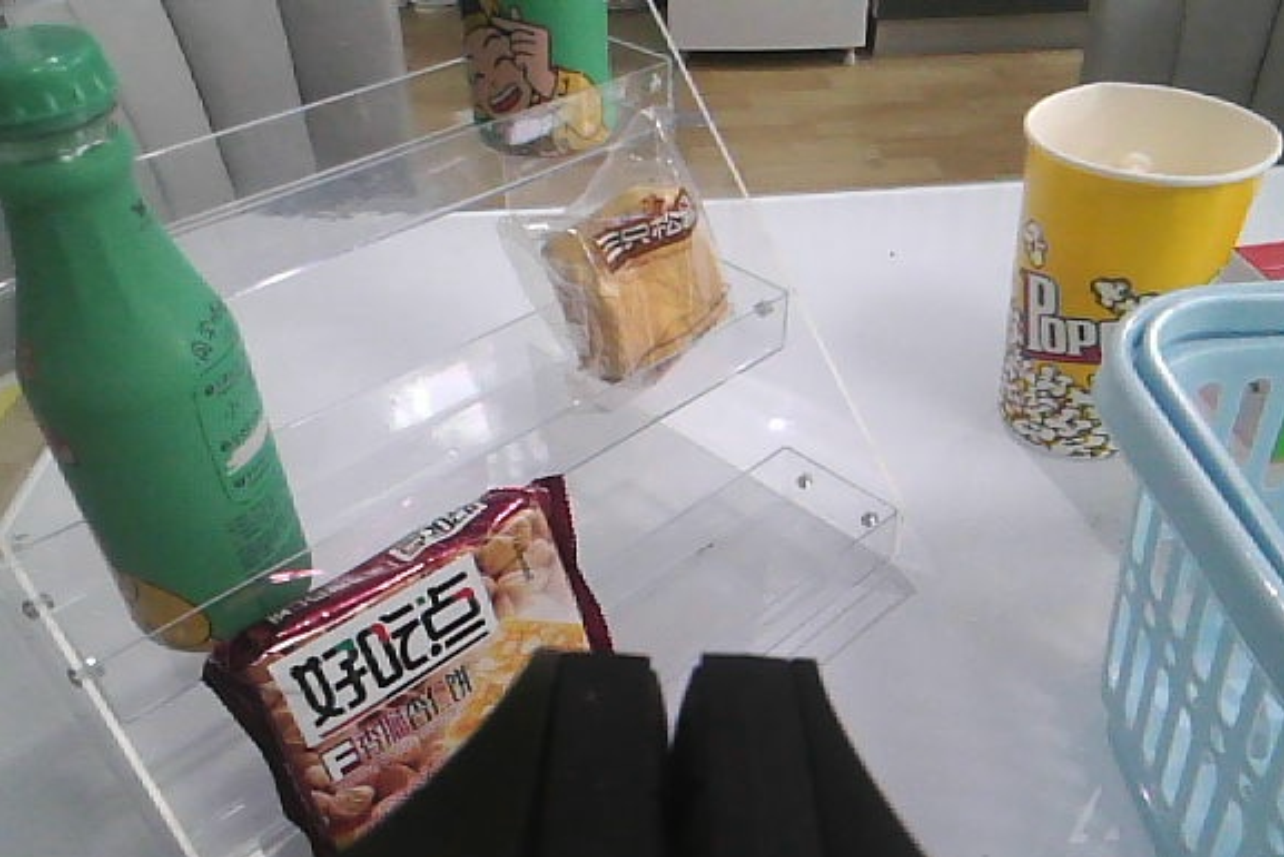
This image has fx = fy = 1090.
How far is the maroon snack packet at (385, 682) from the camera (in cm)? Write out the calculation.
Actual size ≈ 13.1 cm
Edge pixels: (266, 755), (576, 566)
Apparent size = √((576 − 266)² + (755 − 566)²) = 363 px
Depth = focal length × actual size ÷ apparent size = 1090 × 13.1 ÷ 363 = 39.3 cm
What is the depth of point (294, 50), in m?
1.49
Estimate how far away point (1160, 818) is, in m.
0.43
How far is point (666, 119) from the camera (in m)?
0.51
